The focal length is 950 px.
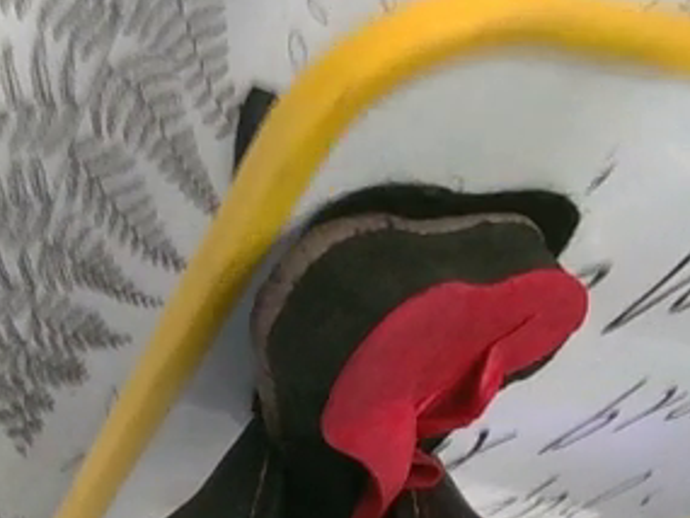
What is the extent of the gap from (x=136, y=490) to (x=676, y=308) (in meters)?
0.09

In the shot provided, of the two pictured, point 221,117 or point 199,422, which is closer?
point 199,422

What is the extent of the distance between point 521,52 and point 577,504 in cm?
19.9

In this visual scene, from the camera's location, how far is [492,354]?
10.7 cm

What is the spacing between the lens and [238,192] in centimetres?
10.3

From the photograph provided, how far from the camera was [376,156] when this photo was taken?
0.10m

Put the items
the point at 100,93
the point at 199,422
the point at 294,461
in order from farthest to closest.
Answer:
the point at 100,93 > the point at 199,422 > the point at 294,461

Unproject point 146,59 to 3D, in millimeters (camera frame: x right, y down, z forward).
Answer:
(-50, -50, 246)

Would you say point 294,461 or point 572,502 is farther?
point 572,502

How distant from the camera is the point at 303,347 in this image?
0.328 ft

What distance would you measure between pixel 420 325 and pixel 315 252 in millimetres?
14

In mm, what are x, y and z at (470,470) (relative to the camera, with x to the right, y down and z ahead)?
(27, 45, 199)

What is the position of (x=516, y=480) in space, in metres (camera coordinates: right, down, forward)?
(0.041, 0.052, 0.220)

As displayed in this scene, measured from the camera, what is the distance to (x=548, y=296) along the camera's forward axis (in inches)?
4.20

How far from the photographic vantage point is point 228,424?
0.452 feet

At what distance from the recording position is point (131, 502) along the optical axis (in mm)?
152

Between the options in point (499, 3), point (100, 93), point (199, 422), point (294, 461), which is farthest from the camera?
point (100, 93)

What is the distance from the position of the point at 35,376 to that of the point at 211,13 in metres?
0.10

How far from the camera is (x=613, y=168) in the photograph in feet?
0.37

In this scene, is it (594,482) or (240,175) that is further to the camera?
(594,482)

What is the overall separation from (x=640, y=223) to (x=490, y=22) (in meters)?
0.05

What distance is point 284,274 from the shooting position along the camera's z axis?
0.337 ft
